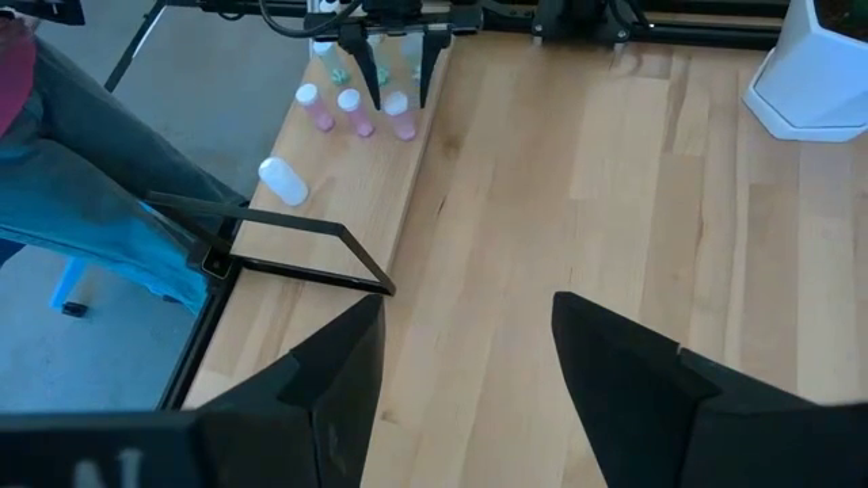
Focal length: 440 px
Looking at the image, does the small bottle at <350, 106> sit to the right of the end effector? (yes/no)
No.
Need the left-right offset of the white cap at <396, 106> wrt the fingertips. Measure in metres. Tell me briefly.
About 0.051 meters left, I think.
Camera distance of the white cap at <396, 106> in metres? Answer in a sentence.
It's about 0.482 meters away.
